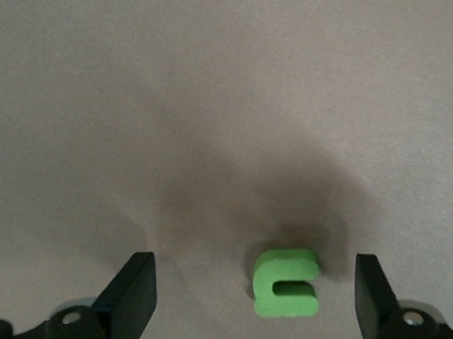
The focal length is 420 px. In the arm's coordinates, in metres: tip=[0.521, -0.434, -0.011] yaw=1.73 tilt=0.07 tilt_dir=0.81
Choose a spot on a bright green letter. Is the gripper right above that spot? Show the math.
Bright green letter: pixel (286, 281)
Going straight down, the gripper lands at: (254, 284)
Offset right in the image ≈ 0.012 m
Offset up in the image ≈ 0.002 m
Image right, in the arm's axes = (cos(yaw), sin(yaw)) = (cos(1.73), sin(1.73)) = (-0.159, 0.987)
Image up, in the arm's axes = (-sin(yaw), cos(yaw)) = (-0.987, -0.159)
Move = offset right × image right + offset up × image up = 0.012 × (-0.159, 0.987) + 0.002 × (-0.987, -0.159) = (-0.004, 0.012) m
New position = tip + move = (0.521, -0.434) + (-0.004, 0.012) = (0.517, -0.422) m
Length of the move = √((-0.004)² + 0.012²) = 0.013 m
Lined up (within 0.02 m)? 0.013 < 0.02, so yes
